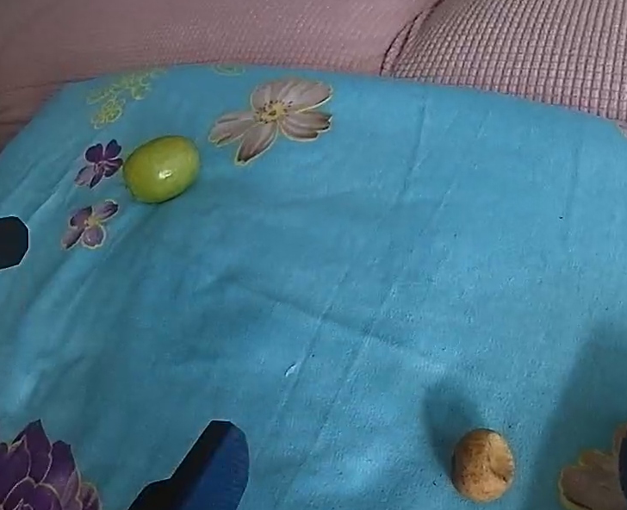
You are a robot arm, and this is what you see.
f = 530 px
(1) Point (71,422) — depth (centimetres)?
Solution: 24.2 cm
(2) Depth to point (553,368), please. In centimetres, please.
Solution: 19.6 cm
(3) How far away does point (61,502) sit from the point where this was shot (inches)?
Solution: 8.4 in
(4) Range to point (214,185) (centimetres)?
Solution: 32.2 cm
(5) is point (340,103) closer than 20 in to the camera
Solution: Yes
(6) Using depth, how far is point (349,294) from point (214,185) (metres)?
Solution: 0.124 m
